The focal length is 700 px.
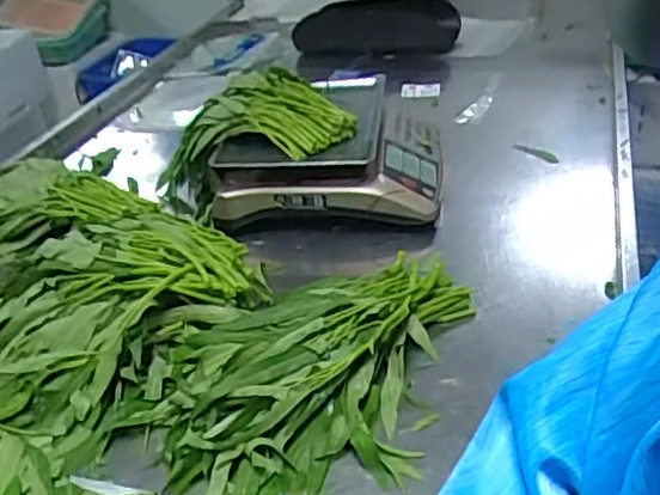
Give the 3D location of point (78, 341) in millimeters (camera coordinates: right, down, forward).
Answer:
(-288, 107, 806)

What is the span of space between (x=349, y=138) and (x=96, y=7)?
1.11 m

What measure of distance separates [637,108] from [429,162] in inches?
39.91

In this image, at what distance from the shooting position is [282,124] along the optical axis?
1.06 m

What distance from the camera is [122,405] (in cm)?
75.9

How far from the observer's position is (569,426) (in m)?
0.33

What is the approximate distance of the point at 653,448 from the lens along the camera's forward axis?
0.27 metres

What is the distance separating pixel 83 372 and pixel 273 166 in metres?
0.40

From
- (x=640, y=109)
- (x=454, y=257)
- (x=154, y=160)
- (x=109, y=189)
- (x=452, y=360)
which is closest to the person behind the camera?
(x=452, y=360)

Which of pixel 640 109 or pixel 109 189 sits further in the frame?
pixel 640 109

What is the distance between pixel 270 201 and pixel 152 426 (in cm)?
41.1

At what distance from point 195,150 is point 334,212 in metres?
0.24

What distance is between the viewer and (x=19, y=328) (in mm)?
842

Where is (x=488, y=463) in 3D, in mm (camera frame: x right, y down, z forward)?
(82, 112, 364)

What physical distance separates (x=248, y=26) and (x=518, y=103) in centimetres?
78.7

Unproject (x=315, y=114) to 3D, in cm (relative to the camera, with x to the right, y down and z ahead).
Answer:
(-2.3, -20.3, 107.4)

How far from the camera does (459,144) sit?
1.31 meters

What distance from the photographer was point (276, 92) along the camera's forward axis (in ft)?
3.56

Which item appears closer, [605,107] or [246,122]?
[246,122]

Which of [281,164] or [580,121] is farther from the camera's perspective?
[580,121]

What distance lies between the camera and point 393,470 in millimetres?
699

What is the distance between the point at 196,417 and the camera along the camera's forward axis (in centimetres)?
73.6

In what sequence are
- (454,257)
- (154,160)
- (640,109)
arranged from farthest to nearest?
(640,109) > (154,160) > (454,257)
